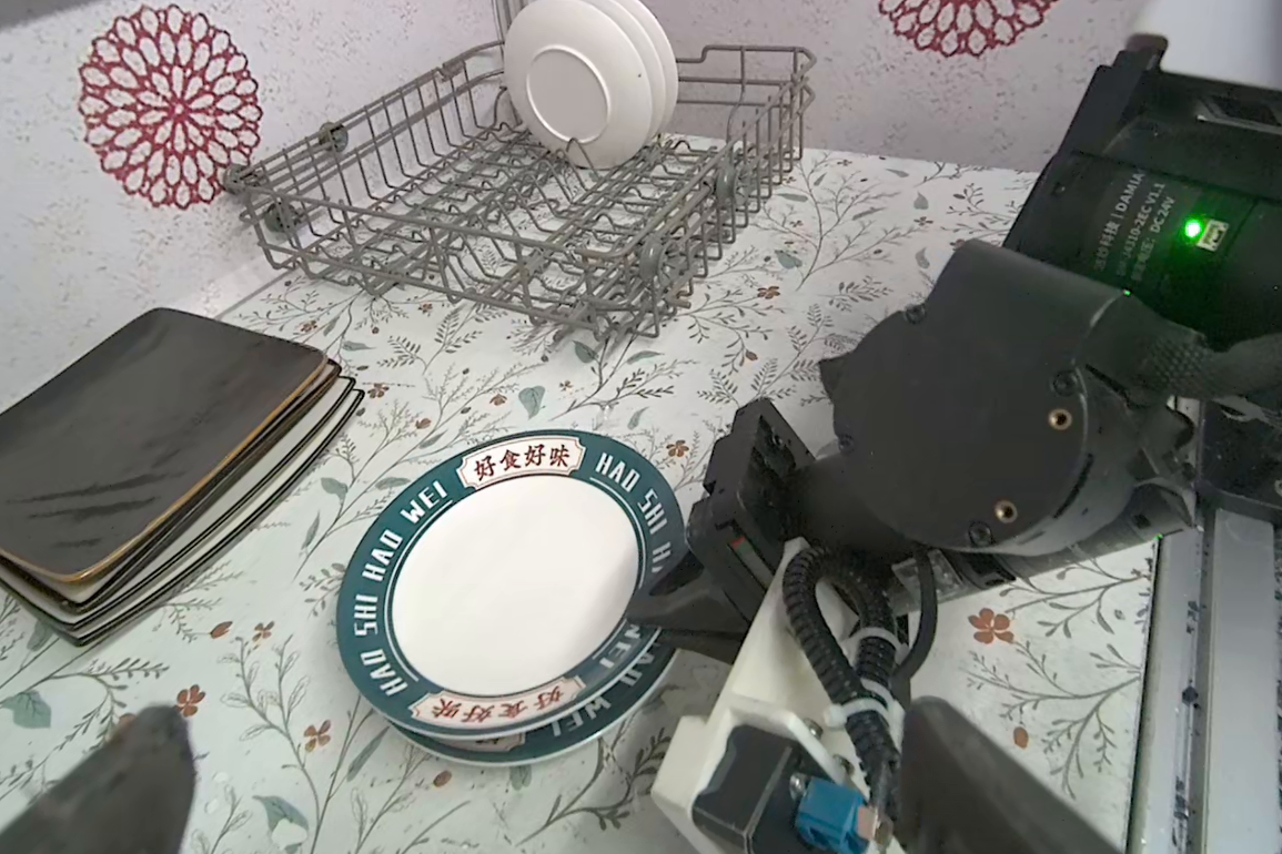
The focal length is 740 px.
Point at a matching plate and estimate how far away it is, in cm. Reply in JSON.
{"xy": [533, 728], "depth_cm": 32.5}
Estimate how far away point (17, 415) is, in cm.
52.5
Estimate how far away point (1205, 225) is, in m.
0.201
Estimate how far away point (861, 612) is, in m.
0.244
